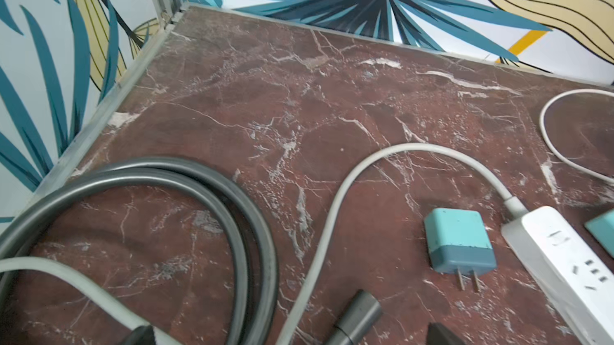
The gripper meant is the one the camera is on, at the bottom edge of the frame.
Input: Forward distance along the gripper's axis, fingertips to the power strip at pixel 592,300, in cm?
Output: Roughly 8.3 centimeters ahead of the tips.
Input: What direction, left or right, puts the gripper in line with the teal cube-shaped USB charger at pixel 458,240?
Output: Right!
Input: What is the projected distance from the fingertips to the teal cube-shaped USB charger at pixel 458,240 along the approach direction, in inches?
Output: Looks like 4.5 inches.
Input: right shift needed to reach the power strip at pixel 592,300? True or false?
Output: True.
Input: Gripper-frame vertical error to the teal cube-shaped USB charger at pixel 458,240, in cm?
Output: It's 5.3 centimeters down.
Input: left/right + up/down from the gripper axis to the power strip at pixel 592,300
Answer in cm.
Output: Move the gripper 22.8 centimeters right and 8.1 centimeters down.
